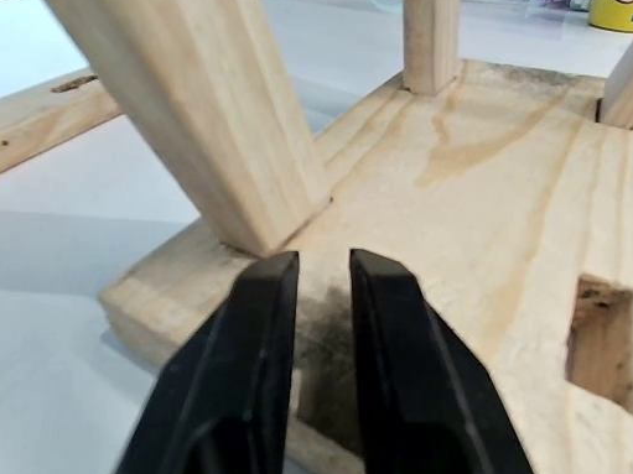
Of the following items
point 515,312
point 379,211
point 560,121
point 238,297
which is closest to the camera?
point 238,297

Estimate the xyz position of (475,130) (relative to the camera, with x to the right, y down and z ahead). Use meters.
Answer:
(0.071, -0.048, 0.172)

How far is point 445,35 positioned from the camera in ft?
0.580

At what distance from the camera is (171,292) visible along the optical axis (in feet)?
0.347

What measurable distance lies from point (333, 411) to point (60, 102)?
232mm

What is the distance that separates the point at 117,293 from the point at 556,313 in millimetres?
121

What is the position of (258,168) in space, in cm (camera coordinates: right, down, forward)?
(-1.5, -1.8, 9.8)

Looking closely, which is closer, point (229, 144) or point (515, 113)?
point (229, 144)

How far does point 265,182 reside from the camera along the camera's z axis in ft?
0.332

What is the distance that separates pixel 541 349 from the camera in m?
0.092

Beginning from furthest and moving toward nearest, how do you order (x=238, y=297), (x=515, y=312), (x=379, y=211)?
1. (x=379, y=211)
2. (x=515, y=312)
3. (x=238, y=297)

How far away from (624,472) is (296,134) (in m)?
0.104

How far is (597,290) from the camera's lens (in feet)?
0.350

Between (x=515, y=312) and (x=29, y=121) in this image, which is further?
(x=29, y=121)

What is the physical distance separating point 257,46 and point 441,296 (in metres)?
0.079

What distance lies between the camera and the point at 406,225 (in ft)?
0.409

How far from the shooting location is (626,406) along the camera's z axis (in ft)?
0.267

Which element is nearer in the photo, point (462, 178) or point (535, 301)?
point (535, 301)

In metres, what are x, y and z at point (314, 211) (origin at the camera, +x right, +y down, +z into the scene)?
(-0.001, -0.009, 0.125)

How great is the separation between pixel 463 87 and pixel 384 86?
1.63 inches

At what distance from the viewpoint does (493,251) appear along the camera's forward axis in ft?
0.382

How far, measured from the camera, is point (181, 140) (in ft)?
0.281

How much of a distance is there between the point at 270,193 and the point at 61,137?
6.88 inches
